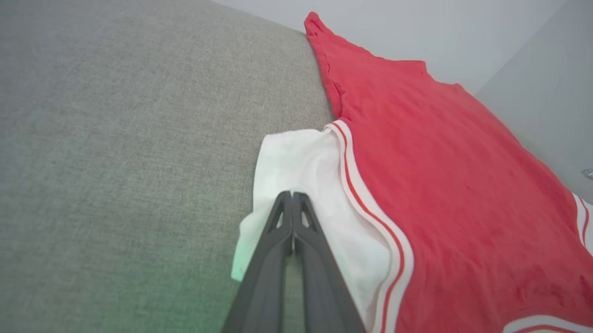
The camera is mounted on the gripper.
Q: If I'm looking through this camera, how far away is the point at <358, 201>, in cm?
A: About 15.0 centimetres
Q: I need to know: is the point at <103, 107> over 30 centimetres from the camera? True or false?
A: False
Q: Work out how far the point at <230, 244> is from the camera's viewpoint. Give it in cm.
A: About 12.3 centimetres
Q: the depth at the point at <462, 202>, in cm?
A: About 20.1 centimetres
